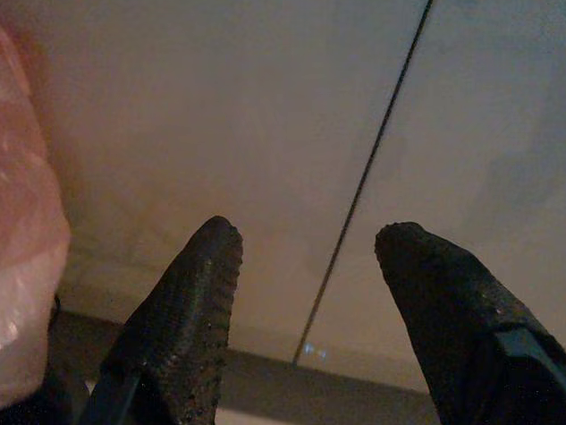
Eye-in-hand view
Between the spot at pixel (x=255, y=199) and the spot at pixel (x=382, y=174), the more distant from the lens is the spot at pixel (x=255, y=199).
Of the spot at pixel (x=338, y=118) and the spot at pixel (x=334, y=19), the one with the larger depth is the spot at pixel (x=338, y=118).
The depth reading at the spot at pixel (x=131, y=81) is 25.6 cm.
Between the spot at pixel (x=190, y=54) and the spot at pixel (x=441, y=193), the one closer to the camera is the spot at pixel (x=190, y=54).
